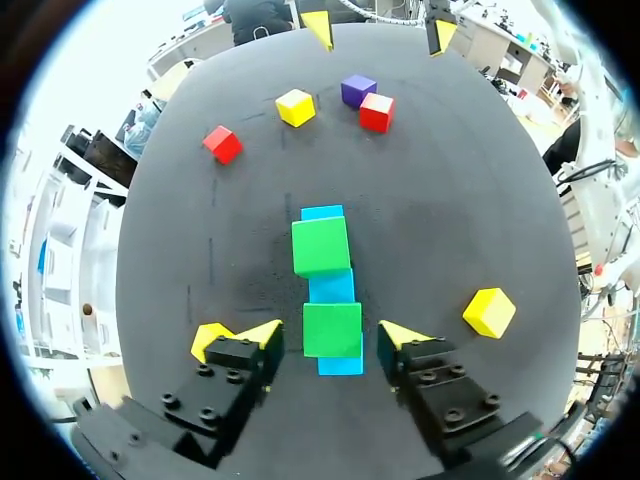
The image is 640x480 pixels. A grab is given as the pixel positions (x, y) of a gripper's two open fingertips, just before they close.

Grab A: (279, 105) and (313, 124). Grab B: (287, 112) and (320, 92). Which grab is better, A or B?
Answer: A

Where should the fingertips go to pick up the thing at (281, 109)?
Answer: [[269, 127], [321, 99]]

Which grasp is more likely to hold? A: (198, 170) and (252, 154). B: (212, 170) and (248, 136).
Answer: B

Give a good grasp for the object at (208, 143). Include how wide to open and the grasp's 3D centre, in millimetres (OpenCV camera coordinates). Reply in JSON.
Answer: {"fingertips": [[202, 170], [249, 128]], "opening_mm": 74, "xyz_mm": [-123, -113, 208]}

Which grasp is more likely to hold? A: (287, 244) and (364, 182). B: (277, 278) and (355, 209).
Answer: B

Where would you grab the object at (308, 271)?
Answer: [[288, 260], [364, 251]]

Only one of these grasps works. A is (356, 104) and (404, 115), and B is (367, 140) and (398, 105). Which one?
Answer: B

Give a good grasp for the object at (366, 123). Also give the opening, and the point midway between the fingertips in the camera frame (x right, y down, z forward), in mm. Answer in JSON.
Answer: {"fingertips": [[347, 119], [403, 118]], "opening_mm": 63, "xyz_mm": [51, -139, 198]}

